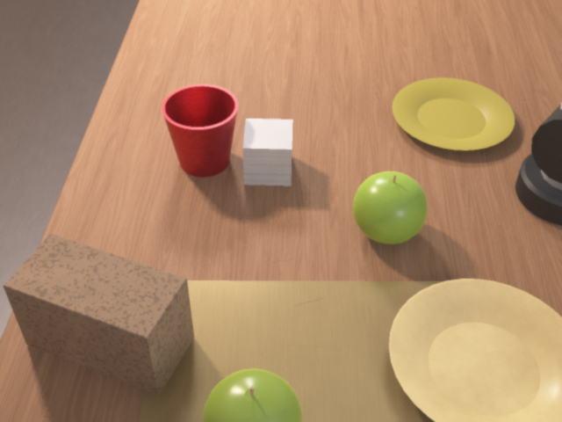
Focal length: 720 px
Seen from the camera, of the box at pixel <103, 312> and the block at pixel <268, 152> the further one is the block.
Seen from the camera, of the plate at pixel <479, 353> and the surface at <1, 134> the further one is the surface at <1, 134>.
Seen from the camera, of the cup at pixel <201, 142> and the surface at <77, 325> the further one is the cup at pixel <201, 142>.
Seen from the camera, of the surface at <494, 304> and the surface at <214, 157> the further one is the surface at <214, 157>.
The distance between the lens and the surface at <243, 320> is 71.9cm.
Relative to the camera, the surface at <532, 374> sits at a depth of 67.2cm.
